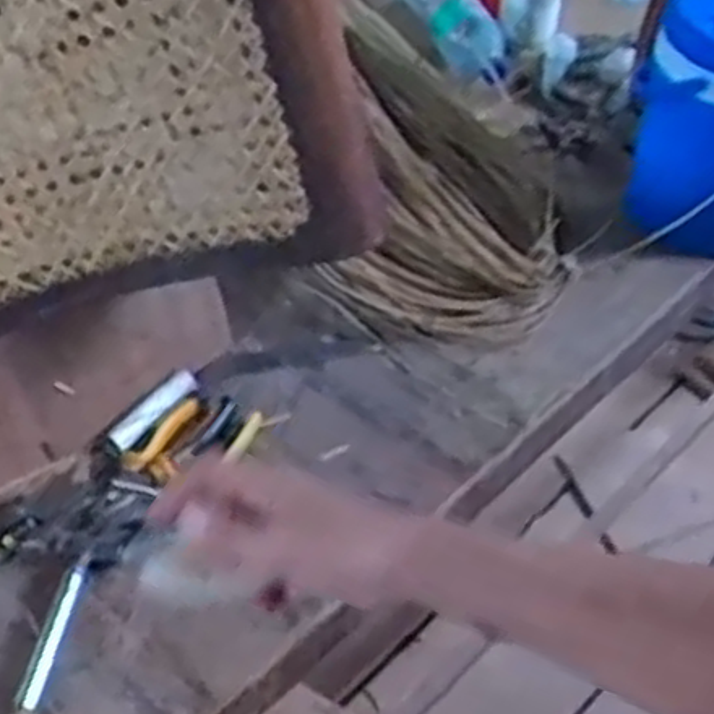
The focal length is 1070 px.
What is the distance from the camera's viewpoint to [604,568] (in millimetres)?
565

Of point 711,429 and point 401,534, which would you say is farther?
point 711,429

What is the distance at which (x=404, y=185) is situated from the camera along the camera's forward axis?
38.33 inches

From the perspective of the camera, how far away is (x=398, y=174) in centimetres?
97.4

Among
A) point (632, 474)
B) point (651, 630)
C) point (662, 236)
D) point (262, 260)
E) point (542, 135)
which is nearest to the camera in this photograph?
point (651, 630)

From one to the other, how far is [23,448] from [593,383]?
54.4cm

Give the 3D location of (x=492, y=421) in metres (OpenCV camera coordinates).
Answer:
(0.129, 0.061, 1.015)

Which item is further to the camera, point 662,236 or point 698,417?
point 698,417

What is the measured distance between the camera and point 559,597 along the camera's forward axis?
56.9 cm

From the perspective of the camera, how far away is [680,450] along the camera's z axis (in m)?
1.712

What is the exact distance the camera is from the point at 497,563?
575 millimetres

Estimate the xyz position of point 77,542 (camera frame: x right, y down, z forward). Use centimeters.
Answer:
(-23.2, 15.4, 89.8)

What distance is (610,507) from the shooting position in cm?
165.0

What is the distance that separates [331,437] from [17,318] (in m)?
0.291

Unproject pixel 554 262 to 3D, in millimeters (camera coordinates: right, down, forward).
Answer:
(200, -96, 1077)

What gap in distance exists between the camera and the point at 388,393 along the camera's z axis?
1.002 meters

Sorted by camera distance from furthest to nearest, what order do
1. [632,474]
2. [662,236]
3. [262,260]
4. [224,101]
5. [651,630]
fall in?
[632,474] → [662,236] → [262,260] → [224,101] → [651,630]

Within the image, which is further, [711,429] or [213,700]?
[711,429]

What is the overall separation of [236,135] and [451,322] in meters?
0.356

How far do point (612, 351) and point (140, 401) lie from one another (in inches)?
18.82

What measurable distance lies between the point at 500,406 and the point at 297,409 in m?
0.199

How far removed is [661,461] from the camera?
5.557 feet

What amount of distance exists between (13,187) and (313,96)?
8.84 inches
